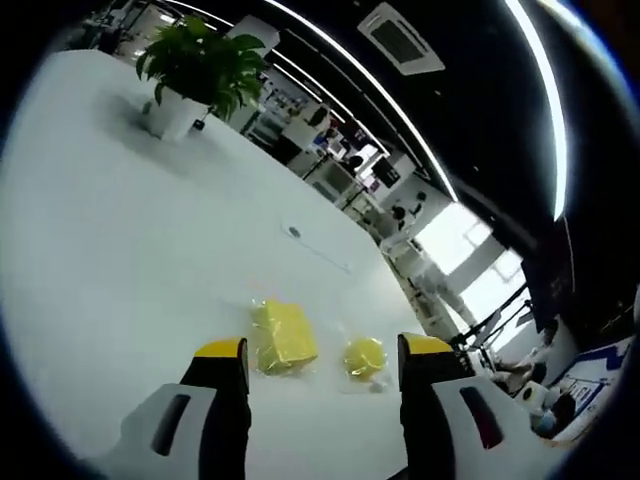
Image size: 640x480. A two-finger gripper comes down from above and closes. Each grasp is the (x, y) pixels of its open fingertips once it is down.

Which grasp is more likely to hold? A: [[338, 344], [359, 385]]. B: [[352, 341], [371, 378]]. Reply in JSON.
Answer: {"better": "B", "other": "slips"}

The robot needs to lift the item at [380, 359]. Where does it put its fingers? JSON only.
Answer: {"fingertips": [[351, 341], [372, 378]]}

